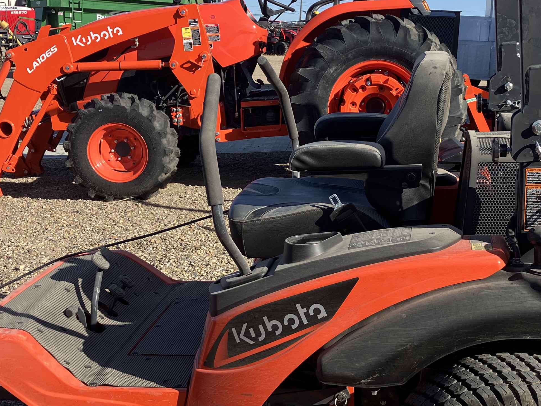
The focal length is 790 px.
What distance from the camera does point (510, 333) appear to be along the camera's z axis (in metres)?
2.00

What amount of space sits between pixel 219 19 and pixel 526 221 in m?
5.24

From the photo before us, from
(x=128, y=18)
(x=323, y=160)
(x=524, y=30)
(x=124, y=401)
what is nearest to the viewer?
(x=524, y=30)

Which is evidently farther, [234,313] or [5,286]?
[5,286]

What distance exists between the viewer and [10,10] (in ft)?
83.5

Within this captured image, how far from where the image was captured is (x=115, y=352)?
2.72 meters

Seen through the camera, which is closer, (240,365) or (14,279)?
(240,365)

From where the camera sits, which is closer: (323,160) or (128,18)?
(323,160)

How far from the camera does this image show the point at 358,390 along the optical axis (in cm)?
236

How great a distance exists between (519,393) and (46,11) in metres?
17.0

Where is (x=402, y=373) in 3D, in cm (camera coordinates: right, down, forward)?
(35, 45, 205)

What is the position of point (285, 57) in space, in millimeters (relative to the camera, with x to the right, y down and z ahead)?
(141, -1263, 6936)

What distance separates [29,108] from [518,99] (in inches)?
204

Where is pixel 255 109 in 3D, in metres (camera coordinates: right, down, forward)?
(-0.12, -0.84, 7.19)

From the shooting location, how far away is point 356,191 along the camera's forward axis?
344 centimetres

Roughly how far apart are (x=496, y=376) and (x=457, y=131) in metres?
4.31

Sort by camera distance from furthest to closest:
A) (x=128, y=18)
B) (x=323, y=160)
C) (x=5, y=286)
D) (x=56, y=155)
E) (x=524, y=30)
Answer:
(x=56, y=155) > (x=128, y=18) > (x=5, y=286) > (x=323, y=160) > (x=524, y=30)

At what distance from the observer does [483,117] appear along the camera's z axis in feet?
22.2

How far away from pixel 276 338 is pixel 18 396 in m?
0.83

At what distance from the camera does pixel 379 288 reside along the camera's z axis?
207 centimetres

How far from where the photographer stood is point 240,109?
23.5 feet

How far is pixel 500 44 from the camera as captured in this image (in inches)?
117

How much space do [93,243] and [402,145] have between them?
3.13 metres
